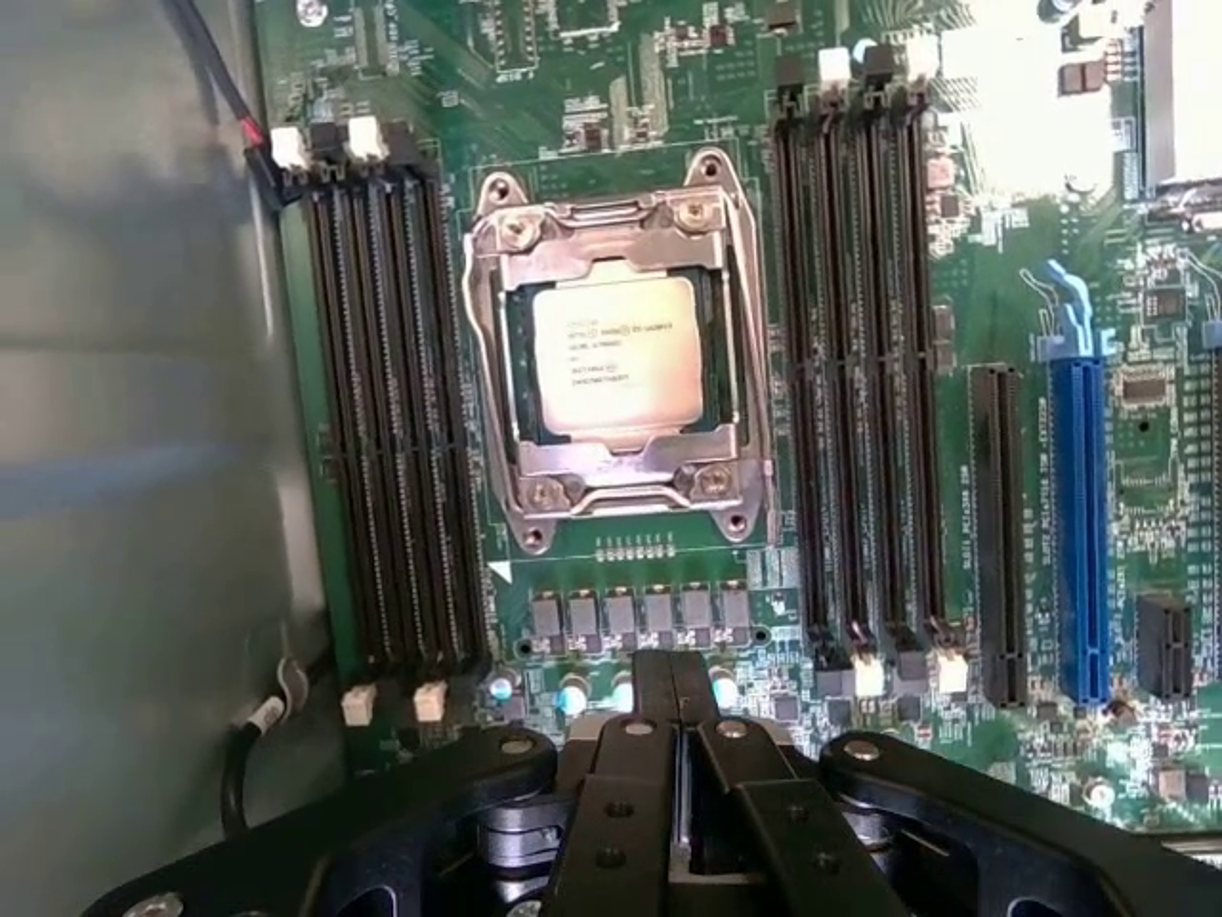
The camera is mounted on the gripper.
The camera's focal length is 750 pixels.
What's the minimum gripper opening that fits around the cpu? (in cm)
4.4 cm
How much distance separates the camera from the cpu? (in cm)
19.5 cm
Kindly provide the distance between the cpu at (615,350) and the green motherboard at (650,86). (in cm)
6.9 cm
